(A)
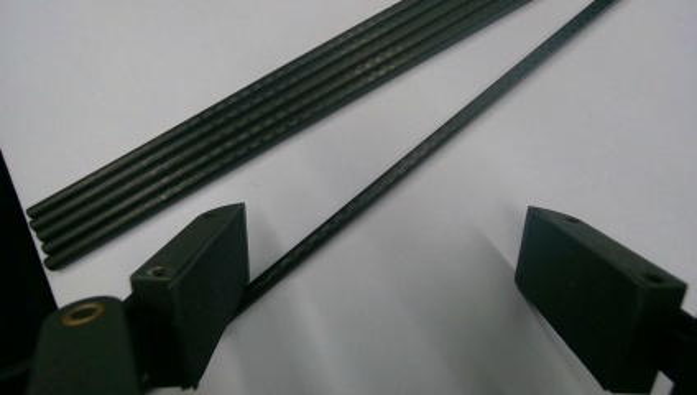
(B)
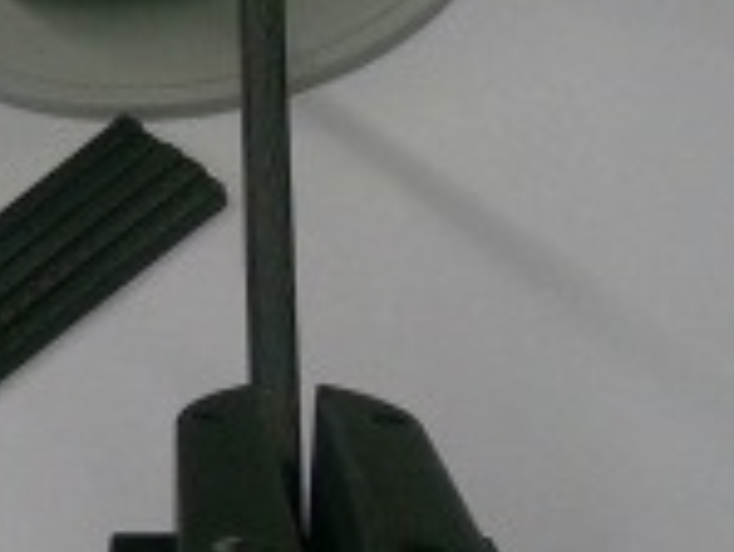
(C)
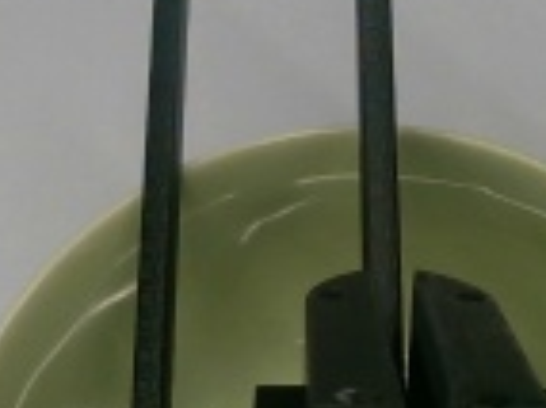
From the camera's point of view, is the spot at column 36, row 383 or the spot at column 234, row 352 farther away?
spot at column 234, row 352
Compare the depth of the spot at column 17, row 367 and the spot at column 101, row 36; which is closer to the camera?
spot at column 17, row 367
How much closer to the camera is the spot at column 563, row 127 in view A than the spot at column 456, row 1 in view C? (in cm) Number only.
13.5
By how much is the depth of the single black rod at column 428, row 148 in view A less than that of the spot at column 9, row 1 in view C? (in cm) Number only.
17.2
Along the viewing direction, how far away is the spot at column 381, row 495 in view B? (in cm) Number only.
8.1
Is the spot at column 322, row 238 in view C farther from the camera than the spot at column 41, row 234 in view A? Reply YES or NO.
YES.
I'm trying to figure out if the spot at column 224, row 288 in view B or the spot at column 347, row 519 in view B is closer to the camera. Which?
spot at column 347, row 519 in view B
